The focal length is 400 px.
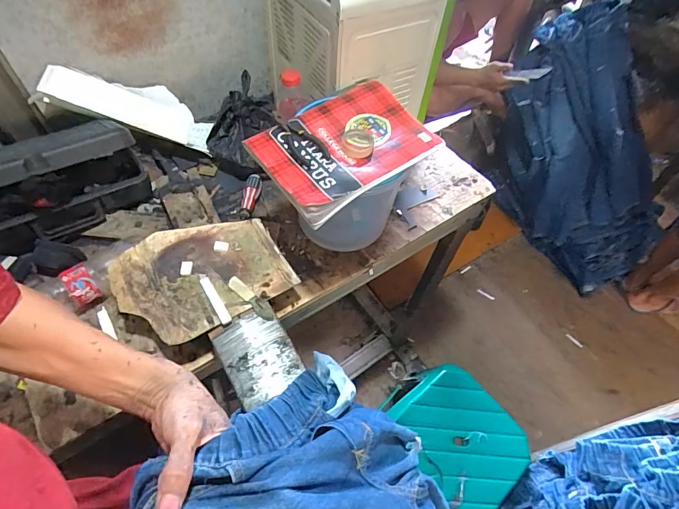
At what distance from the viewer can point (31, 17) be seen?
668mm

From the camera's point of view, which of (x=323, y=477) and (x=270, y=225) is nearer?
(x=323, y=477)

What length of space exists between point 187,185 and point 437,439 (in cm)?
77.4

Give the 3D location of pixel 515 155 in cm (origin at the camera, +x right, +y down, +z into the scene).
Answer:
(77.4, -43.6, 173.8)

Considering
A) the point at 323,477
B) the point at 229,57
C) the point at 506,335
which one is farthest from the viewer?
the point at 506,335

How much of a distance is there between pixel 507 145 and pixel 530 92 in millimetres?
258

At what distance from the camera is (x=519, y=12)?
158.1 cm

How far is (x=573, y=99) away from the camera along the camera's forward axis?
1.48 meters

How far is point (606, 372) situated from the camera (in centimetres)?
155.6

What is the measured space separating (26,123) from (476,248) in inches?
62.93

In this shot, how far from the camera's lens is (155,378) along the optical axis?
37.4 centimetres

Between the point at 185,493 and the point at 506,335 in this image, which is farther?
the point at 506,335

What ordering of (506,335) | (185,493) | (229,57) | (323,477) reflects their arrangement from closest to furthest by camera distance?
(185,493) → (323,477) → (229,57) → (506,335)

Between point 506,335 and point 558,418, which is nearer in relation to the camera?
point 558,418

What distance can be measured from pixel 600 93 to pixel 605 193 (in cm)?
40.1

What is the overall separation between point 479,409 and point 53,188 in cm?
98.8

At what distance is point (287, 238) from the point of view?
0.73 meters

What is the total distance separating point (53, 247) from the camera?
64.1 centimetres

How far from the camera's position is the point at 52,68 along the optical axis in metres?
0.71

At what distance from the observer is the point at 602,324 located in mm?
1714

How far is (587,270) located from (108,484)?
1.87m

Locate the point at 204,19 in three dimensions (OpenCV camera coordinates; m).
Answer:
(-0.261, -0.456, 0.768)

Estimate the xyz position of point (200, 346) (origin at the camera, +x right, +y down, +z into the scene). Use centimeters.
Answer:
(-21.0, 13.9, 60.0)
